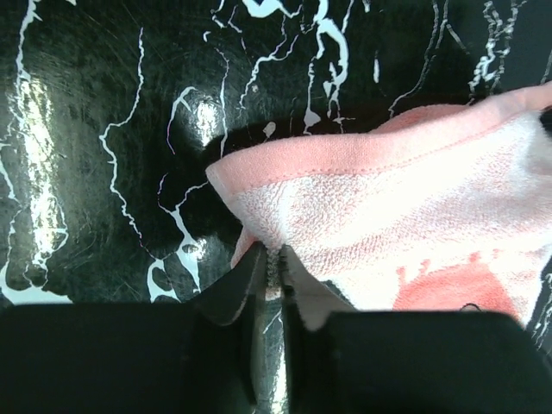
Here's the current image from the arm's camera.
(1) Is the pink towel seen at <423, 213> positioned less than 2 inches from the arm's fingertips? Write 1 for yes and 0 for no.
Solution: 0
